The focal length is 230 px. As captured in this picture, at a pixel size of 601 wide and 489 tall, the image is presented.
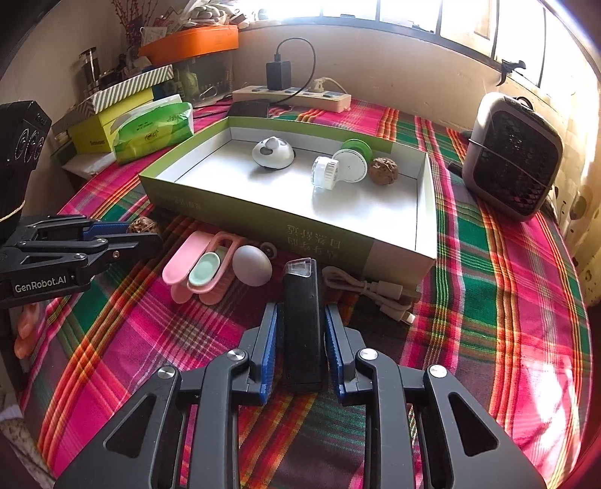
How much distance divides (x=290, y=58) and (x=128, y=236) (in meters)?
0.587

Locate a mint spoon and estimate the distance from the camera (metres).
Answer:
[201, 268], 0.123 metres

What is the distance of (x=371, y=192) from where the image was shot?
0.199 m

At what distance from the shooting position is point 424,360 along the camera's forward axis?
10.8 cm

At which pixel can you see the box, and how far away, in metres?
[263,217], 0.140 metres

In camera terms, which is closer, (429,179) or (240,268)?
(240,268)

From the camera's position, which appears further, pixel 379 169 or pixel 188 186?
pixel 379 169

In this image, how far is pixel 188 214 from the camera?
17.4 centimetres

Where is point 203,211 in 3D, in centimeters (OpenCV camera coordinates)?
(-7.2, -3.1, 16.2)

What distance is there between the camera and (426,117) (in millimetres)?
417

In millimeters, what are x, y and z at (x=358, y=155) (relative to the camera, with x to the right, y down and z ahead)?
(51, -84, 183)

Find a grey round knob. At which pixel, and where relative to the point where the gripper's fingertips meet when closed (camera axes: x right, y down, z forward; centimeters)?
(272, 152), offset (-2.7, -13.5, 8.3)

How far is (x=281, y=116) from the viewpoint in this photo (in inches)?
13.38

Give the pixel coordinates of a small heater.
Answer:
(513, 154)

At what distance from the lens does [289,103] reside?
383 mm

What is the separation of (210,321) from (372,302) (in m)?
0.098

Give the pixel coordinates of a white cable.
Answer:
(370, 291)

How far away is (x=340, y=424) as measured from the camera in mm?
90

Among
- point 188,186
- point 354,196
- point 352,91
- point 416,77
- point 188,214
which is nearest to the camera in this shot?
point 188,186

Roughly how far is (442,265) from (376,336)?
0.080 m

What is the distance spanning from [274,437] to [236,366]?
53 mm

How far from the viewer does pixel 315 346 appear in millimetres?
97

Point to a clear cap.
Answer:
(300,268)
